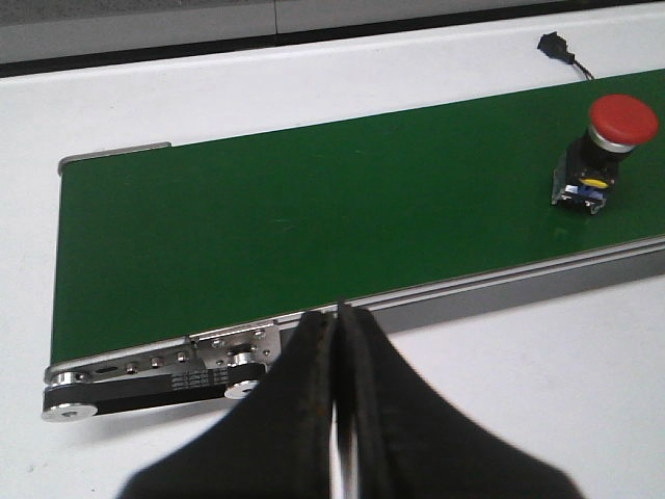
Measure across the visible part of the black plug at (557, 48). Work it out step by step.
True size: about 4.2 cm
Endpoints: (542, 36), (573, 61)
Size in the image = sqrt((573 - 542)^2 + (61 - 36)^2) = 40 px
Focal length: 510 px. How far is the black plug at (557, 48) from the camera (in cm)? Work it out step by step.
Distance from the camera = focal length * true size / size in the image = 510 * 4.2 / 40 = 53.5 cm
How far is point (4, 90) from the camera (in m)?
0.496
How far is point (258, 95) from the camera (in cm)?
50.5
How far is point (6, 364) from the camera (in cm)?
35.4
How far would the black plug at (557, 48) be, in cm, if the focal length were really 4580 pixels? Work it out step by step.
Distance from the camera = focal length * true size / size in the image = 4580 * 4.2 / 40 = 480.9 cm
